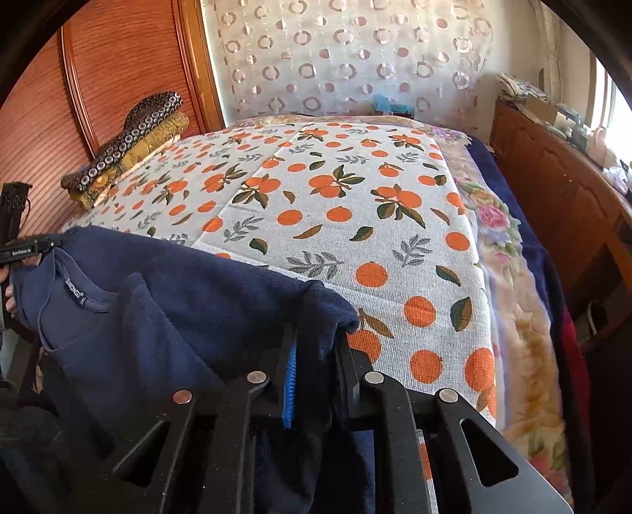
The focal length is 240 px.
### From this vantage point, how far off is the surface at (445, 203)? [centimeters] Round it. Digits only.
21

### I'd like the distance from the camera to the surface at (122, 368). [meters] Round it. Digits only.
0.10

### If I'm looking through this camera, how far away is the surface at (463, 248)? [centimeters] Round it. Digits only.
17

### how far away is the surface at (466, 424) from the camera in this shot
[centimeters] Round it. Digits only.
5

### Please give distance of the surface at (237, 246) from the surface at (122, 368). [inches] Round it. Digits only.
5

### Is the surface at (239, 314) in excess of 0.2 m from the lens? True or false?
false

